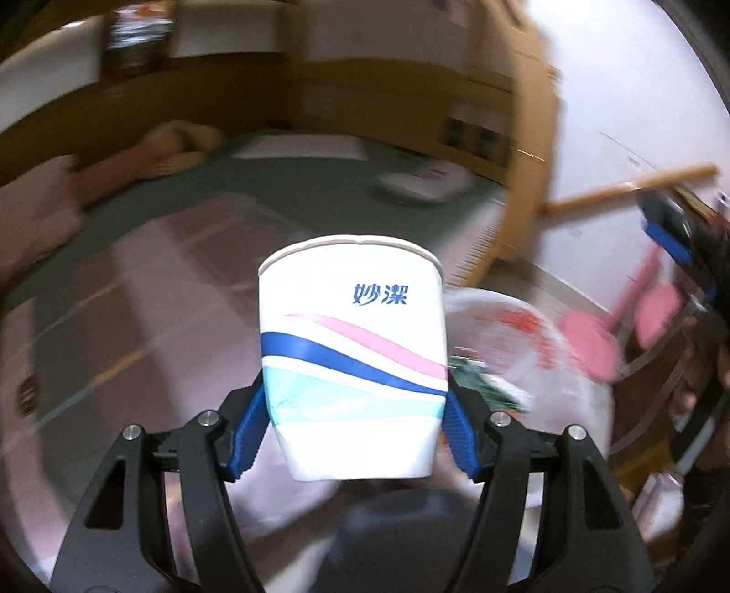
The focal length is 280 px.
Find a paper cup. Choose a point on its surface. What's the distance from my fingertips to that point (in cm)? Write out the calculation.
Where the fingertips would meet: at (353, 367), depth ≈ 13.1 cm
Paper cup: at (353, 332), depth ≈ 9.5 cm
Forward = object depth − fingertip depth = 9.5 − 13.1 = -3.6 cm
Right of the fingertips ≈ 0.0 cm
Down from the fingertips ≈ -2.2 cm
Straight-line distance = √(forward² + right² + down²) = √((-3.6)² + 0.0² + (-2.2)²) = 4.2 cm
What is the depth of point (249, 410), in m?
0.08
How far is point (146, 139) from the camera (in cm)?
79.5
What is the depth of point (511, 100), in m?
0.75
